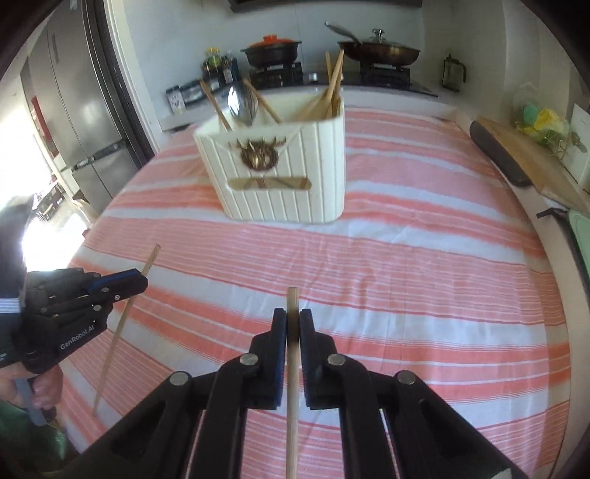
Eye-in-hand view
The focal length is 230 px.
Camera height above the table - 19.4 centimetres.
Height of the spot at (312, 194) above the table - 4.3 centimetres.
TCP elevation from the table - 6.9 centimetres.
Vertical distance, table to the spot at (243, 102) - 12.4 centimetres.
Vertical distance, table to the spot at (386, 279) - 0.0 centimetres.
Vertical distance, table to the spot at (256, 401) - 11.9 centimetres.
